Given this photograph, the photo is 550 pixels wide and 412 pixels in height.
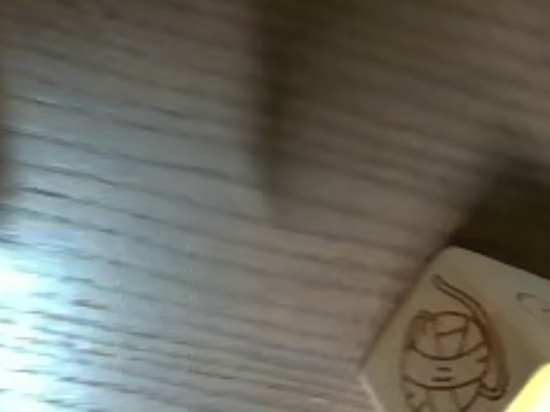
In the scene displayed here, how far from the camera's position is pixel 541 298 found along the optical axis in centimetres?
13.1

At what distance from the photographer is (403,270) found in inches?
5.30

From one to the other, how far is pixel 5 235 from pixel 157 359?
0.116 feet

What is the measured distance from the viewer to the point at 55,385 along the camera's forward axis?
0.126 meters

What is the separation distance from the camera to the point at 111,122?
0.354ft

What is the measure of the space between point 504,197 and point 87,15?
0.074 meters

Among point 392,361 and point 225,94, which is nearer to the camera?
point 225,94

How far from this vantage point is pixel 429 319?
0.428 ft

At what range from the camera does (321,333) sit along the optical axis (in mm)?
136

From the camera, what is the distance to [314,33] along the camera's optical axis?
11.1 cm

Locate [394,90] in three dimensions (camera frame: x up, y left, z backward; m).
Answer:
(0.017, -0.017, -0.118)

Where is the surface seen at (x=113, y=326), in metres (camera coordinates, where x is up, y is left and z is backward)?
(-0.020, 0.027, -0.124)

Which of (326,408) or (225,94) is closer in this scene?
(225,94)

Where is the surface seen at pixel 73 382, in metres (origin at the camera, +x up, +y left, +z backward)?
(-0.030, 0.035, -0.127)

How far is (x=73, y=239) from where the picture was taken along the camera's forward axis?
4.51 inches

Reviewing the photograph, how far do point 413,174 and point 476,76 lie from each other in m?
0.017

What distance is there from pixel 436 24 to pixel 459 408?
5.6 centimetres

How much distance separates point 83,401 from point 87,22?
6.7 centimetres

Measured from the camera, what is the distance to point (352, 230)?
0.128 metres

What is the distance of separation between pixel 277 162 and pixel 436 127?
25 mm

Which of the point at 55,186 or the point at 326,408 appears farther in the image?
the point at 326,408
